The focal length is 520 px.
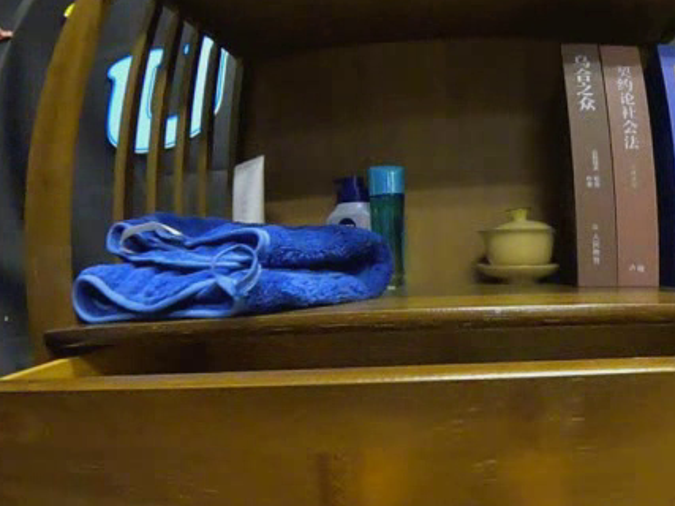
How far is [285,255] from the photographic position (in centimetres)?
31.4

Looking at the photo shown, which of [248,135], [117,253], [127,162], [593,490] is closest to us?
[593,490]

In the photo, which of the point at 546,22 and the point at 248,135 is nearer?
the point at 546,22

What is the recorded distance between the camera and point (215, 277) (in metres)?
0.273

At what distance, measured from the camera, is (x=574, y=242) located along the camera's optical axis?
413 millimetres

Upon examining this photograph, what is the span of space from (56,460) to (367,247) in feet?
0.912

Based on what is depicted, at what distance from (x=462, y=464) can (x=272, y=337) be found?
7.70 inches

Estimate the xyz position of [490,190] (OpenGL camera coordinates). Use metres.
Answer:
(0.170, 0.087, -0.577)

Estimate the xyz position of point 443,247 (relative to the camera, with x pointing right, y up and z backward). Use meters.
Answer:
(0.119, 0.008, -0.583)

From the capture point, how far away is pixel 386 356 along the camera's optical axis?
0.935ft

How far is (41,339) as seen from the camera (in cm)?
29.7

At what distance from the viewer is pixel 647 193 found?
1.281ft

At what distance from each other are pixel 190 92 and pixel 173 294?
33.0 cm

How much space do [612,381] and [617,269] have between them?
13.07 inches

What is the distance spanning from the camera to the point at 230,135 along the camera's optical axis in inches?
24.40

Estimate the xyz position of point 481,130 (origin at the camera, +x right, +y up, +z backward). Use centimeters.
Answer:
(15.8, 17.2, -58.6)

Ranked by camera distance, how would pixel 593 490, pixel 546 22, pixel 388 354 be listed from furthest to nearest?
pixel 546 22 > pixel 388 354 > pixel 593 490

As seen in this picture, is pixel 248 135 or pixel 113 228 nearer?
pixel 113 228

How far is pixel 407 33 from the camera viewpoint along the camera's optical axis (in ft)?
1.975

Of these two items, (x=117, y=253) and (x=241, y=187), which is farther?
(x=241, y=187)

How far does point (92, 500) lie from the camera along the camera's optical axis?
0.138 m

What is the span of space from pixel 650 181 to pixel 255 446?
413 millimetres

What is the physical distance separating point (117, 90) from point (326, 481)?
1.149 metres
